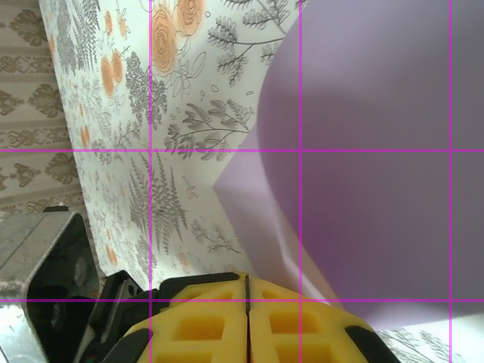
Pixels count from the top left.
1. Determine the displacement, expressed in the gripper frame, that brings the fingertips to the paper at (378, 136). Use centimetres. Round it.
Expressed in the hand's own frame, the displacement to the paper at (378, 136) is 4 centimeters right, 4 centimeters up and 2 centimeters forward.
